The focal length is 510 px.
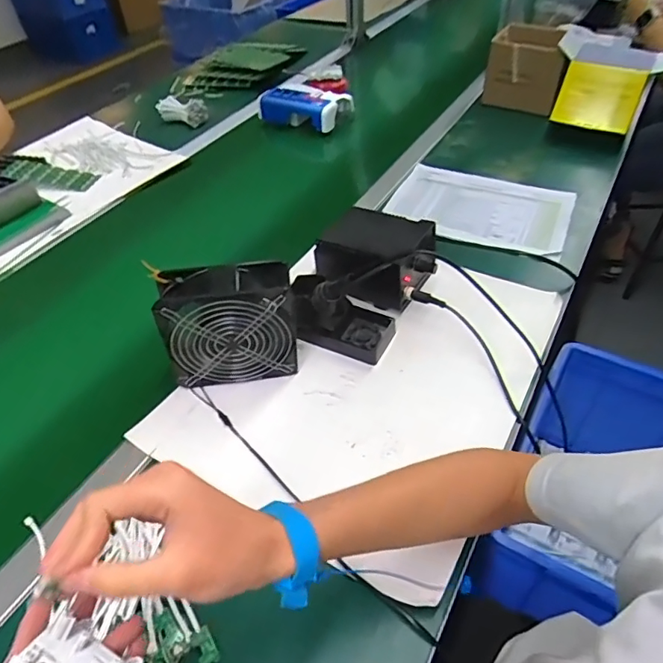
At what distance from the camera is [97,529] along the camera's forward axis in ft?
0.92

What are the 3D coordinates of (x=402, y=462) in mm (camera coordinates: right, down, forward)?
(79, 145, 569)

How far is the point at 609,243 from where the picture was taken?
1.51m

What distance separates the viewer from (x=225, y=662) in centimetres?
47.5

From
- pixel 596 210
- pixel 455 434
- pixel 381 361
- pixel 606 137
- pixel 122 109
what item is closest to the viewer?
pixel 455 434

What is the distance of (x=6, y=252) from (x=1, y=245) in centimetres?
1.9

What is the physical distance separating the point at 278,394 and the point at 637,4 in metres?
1.26

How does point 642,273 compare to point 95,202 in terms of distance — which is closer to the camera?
point 95,202

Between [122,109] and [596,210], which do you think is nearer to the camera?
[596,210]

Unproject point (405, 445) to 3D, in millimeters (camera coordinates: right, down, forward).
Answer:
(83, 128, 578)

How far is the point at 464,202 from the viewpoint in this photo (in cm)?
86.5

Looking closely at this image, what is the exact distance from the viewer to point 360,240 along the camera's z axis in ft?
2.43

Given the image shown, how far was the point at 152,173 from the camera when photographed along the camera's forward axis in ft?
3.34

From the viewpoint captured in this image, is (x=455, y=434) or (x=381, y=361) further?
(x=381, y=361)

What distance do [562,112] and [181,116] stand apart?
78.4cm

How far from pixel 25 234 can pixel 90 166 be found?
8.26 inches

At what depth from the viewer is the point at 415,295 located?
0.69m

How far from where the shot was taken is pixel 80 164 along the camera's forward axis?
3.341 feet

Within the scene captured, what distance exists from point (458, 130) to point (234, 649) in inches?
37.33

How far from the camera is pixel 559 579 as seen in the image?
652 mm

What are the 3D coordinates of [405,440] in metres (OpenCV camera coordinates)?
(0.084, 0.124, 0.580)

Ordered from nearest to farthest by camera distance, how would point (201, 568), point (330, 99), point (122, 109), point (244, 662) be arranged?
point (201, 568) < point (244, 662) < point (330, 99) < point (122, 109)

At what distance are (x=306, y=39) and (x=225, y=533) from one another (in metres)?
1.58
